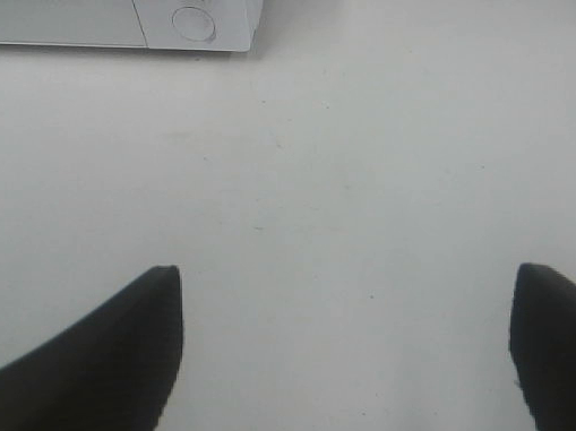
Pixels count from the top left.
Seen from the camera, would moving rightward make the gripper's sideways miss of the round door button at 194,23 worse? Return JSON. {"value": "yes"}
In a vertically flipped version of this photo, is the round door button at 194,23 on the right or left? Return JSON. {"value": "left"}
